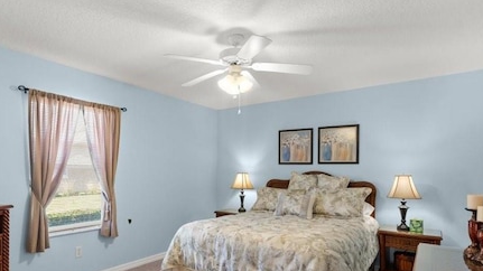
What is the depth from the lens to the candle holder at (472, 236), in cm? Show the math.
Edge pixels: (473, 209), (471, 259)
True size across the view ≈ 29.2 cm
Size in pixels = √((473 - 471)² + (259 - 209)²) = 50 px
Focal length ≈ 310 px
Distance from the camera = focal length × true size / size in pixels = 310 × 29.2 / 50 = 181.0 cm
